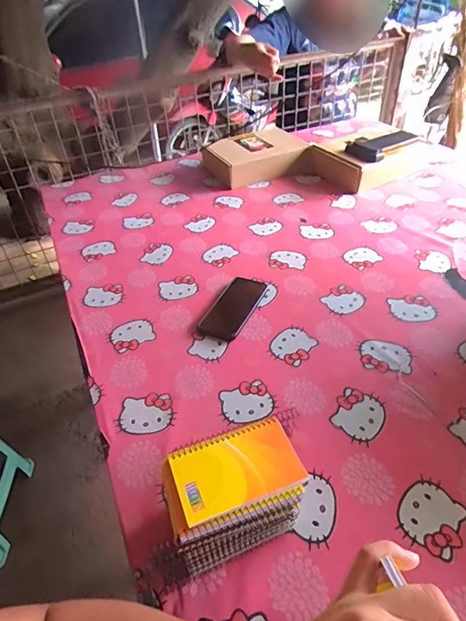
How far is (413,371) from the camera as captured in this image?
670 millimetres

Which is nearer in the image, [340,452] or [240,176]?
[340,452]

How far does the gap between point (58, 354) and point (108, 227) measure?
78.2 centimetres

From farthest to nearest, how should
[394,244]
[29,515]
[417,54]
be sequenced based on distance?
[417,54] → [29,515] → [394,244]

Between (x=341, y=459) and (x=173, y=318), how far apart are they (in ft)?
1.31

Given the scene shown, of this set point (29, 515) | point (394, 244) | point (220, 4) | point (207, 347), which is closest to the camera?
point (207, 347)

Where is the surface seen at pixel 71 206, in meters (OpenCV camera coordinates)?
(-0.478, -0.310, 1.231)

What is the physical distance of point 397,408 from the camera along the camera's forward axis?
62.0 cm

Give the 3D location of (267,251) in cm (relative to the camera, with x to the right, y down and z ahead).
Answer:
(8.1, -13.5, 95.5)

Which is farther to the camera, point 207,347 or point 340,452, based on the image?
point 207,347

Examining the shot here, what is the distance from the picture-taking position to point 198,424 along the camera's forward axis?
2.017 feet

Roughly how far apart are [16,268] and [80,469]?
2.592 ft

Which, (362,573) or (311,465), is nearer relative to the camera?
(362,573)

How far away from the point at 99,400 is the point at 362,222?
0.73 m

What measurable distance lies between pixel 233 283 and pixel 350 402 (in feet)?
1.11

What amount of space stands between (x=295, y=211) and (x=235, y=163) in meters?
0.25

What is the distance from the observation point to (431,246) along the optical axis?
93.5 centimetres

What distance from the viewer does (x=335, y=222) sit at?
1031 millimetres

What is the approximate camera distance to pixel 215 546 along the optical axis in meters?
0.44

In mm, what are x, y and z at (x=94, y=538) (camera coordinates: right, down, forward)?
(-427, 701, 1279)

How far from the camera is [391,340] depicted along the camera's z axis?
0.72 meters

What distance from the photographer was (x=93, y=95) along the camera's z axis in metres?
1.19

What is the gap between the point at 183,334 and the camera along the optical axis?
75.9 cm
